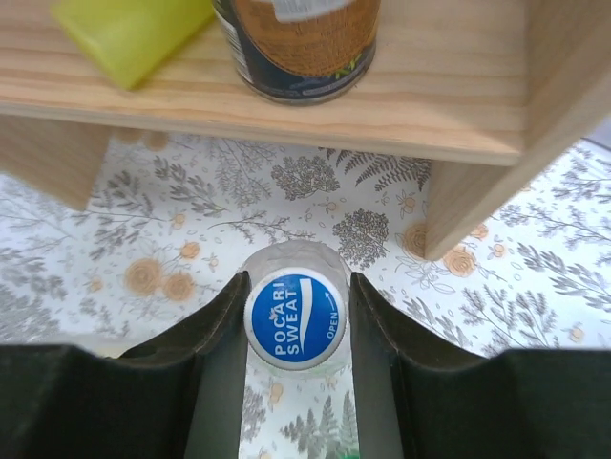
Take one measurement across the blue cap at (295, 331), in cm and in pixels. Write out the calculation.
True span ≈ 3.0 cm
Opposite edges: (295, 268), (295, 369)
Span in pixels = 369 - 268 = 101 px
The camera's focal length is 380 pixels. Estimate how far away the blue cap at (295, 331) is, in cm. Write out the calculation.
Depth = focal length · true span / span in pixels = 380 · 3.0 / 101 = 11.3 cm
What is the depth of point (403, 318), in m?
0.10
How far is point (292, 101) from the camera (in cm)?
18.0
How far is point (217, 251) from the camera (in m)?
0.39
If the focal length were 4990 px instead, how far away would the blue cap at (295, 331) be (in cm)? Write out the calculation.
Depth = focal length · true span / span in pixels = 4990 · 3.0 / 101 = 148.2 cm
